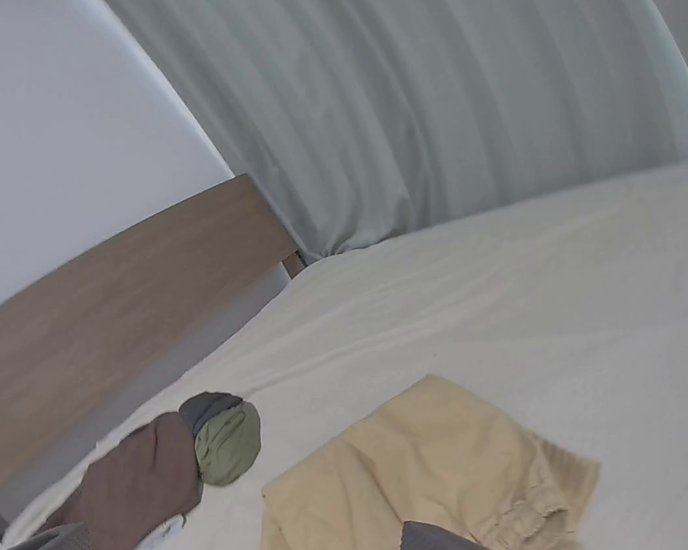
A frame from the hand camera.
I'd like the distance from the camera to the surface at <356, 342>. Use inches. 24.1 inches
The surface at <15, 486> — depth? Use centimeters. 47.0 centimeters
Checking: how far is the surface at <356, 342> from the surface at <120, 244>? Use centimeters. 80.0 centimeters
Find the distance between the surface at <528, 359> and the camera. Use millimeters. 377 millimeters
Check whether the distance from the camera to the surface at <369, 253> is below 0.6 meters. No
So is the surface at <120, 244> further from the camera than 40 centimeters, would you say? Yes
